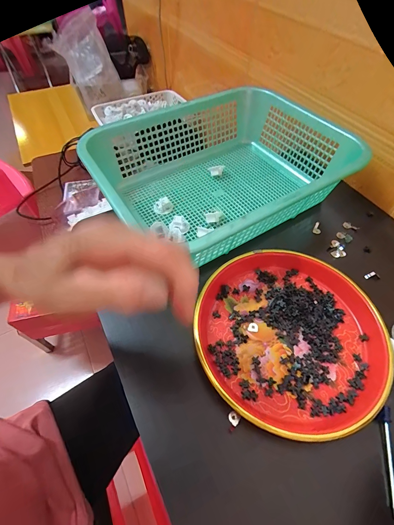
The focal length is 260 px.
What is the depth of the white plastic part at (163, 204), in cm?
44.0
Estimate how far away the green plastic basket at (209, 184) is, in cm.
43.1
